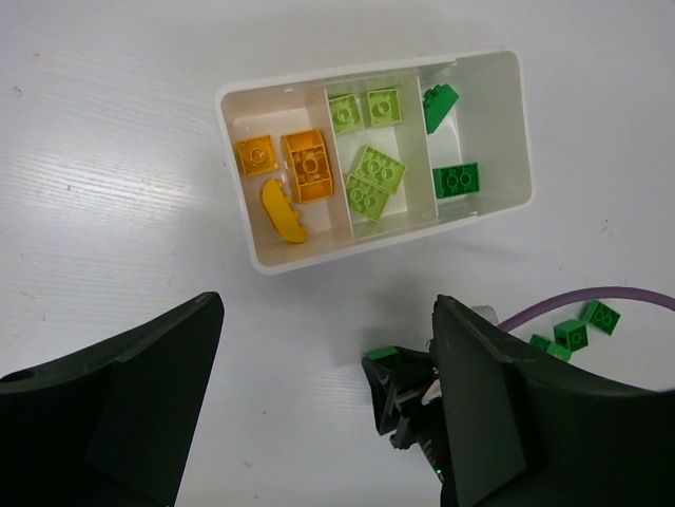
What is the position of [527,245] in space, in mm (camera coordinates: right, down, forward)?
(232, -14, 502)

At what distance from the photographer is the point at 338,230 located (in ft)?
1.321

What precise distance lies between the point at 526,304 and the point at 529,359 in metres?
0.474

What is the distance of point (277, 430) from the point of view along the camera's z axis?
1.449 ft

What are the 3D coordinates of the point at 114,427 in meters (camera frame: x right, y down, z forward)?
(-0.045, 0.034, 0.083)

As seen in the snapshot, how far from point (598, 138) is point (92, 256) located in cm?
58.2

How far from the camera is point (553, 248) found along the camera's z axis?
1.689 feet

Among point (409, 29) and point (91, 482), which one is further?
point (409, 29)

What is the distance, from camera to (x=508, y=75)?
1.225 ft

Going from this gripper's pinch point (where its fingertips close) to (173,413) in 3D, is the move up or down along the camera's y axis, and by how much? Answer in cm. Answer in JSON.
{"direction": "down", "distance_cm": 2.5}

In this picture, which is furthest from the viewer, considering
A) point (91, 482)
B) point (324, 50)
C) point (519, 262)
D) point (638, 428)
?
point (519, 262)

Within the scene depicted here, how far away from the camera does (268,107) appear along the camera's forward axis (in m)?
0.365

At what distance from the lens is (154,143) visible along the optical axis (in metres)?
0.368

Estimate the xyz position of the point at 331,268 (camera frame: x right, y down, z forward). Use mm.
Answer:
(-6, 12, 434)

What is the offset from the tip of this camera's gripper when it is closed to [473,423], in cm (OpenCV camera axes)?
(3.8, 2.3, -5.2)

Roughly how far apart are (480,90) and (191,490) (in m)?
0.500

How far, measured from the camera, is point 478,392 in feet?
0.305

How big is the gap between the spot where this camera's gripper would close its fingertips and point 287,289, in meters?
0.278

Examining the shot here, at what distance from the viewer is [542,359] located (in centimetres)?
8.6

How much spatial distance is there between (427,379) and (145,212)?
0.286 metres

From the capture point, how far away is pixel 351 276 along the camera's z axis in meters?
0.441

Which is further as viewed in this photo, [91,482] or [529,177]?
[529,177]

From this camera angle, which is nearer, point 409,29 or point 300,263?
point 300,263

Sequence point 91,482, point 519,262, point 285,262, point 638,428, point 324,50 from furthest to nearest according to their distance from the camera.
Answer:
point 519,262 → point 324,50 → point 285,262 → point 91,482 → point 638,428

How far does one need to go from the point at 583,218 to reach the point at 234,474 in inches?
20.20

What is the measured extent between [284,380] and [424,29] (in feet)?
1.296

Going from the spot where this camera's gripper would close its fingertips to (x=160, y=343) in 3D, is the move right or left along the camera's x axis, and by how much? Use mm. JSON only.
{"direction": "left", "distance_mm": 38}
